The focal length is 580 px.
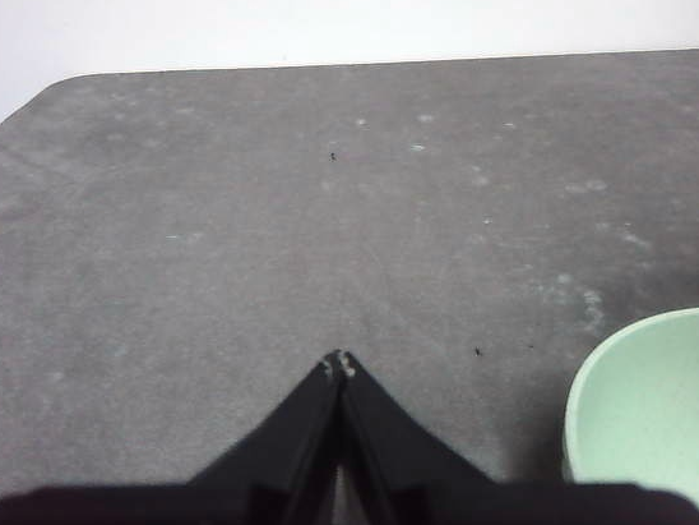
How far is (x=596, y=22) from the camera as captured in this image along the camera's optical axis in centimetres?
74.3

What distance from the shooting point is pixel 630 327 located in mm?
209

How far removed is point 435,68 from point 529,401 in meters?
0.549

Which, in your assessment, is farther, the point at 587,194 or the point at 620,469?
the point at 587,194

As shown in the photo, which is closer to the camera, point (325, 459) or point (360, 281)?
point (325, 459)

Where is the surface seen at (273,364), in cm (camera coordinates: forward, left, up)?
(30.6, 4.0, -5.4)

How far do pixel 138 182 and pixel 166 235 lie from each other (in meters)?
0.102

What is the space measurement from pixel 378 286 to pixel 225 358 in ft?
0.340

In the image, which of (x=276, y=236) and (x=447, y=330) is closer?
(x=447, y=330)

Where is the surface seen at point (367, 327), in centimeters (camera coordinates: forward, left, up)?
(32.8, -1.0, -3.7)

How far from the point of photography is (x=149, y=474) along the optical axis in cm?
25.3

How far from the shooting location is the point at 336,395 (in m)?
0.110

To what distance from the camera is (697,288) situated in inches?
13.70

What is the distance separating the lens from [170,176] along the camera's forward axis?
49.8cm

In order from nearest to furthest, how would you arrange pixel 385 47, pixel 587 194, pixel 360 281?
pixel 360 281 < pixel 587 194 < pixel 385 47

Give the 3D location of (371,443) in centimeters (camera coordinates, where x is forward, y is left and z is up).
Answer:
(9.0, -0.3, -2.8)

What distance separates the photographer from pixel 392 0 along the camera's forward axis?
28.25 inches

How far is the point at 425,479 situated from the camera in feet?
0.260

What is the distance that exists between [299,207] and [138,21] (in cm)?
43.3

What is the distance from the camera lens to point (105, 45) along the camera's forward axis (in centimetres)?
72.8

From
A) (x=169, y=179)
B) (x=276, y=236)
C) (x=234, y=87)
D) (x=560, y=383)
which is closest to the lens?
(x=560, y=383)

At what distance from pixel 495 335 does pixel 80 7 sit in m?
0.660

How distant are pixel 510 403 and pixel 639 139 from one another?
35.6 centimetres
